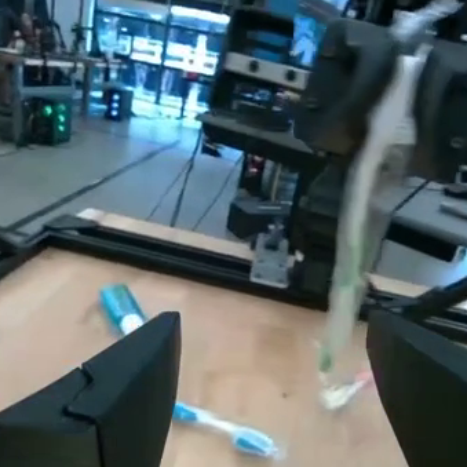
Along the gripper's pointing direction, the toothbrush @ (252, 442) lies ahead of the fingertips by 18 cm.
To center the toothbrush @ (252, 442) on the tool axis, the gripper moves 1 cm to the right and 20 cm down.
